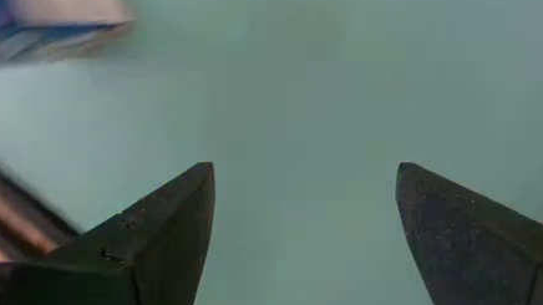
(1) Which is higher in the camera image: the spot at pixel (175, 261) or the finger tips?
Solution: the finger tips
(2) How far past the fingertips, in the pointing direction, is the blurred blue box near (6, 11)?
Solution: 13.8 cm
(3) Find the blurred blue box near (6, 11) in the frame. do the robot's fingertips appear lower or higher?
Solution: lower
